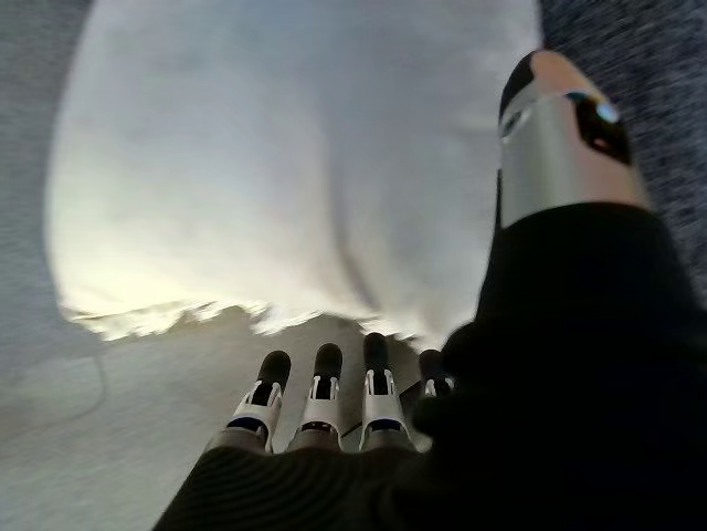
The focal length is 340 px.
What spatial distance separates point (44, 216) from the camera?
0.287 m
